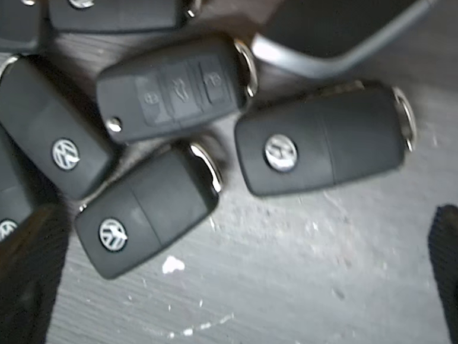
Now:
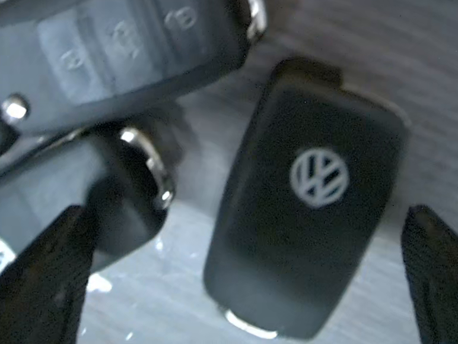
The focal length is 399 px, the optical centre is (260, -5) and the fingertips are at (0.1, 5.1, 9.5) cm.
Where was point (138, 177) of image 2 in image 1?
[200, 173]
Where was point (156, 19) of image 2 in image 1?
[200, 80]
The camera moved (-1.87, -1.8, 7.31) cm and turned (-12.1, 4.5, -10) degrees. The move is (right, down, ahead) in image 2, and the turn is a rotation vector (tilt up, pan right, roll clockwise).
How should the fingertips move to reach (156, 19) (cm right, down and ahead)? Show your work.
Same point in image 1: (200, 80)
Lens distortion: small, but non-square pixels can throw off triangulation
Depth ≈ 8.4 cm
Right of the camera = (x - centre x) * depth / focal length = (156 - 260) * 8.4 / 399 = -2.2 cm
Down from the camera = (y - centre y) * depth / focal length = (19 - (-5)) * 8.4 / 399 = 0.5 cm
Offset = (right, down, depth) - fingertips = (-2.2, 0.5, 8.4) - (0.1, 5.1, 9.5) = (-2.3, -4.6, -1.1) cm
Between the fingers? no
